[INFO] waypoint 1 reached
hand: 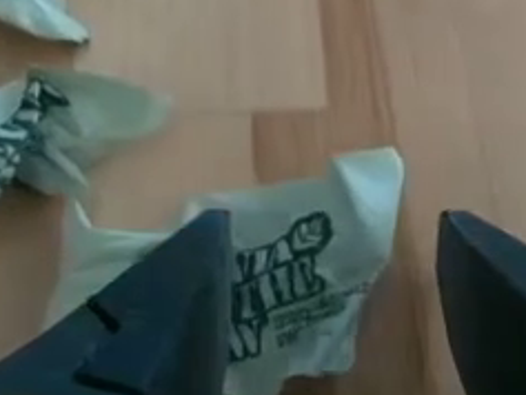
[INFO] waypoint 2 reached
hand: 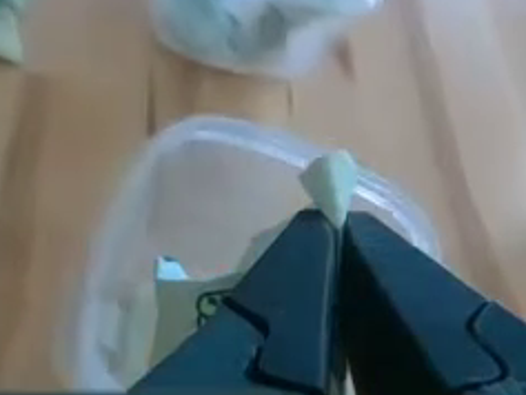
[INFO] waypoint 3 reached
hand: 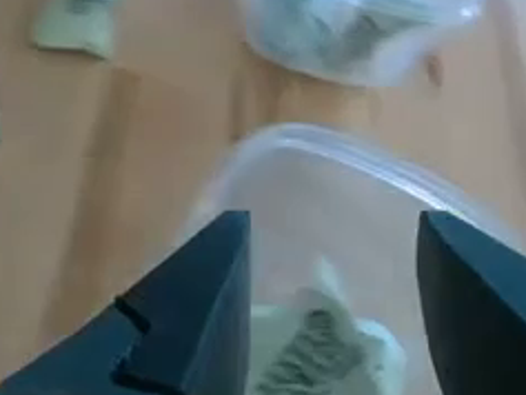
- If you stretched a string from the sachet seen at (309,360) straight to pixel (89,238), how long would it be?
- Approximately 7.1 cm.
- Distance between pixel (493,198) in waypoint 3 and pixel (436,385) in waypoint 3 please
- Approximately 8.4 cm.
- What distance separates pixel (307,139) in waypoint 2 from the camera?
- Approximately 27.4 cm.
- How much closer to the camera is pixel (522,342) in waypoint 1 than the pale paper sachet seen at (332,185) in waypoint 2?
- 2.8 cm.
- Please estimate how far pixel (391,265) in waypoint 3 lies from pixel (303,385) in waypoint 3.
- Approximately 4.0 cm.
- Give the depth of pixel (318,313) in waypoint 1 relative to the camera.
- Approximately 10.6 cm.
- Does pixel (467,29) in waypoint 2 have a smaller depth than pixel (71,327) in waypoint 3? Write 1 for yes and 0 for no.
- 0
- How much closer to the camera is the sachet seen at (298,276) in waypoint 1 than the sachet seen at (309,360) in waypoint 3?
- 8.7 cm.
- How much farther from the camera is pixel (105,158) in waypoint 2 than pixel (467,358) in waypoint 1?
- 14.1 cm.
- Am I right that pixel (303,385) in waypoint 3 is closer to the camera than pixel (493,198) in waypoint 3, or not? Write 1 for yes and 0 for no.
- 1
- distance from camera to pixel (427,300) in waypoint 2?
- Approximately 7.7 cm.
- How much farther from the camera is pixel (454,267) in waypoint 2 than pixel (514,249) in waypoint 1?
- 17.5 cm.
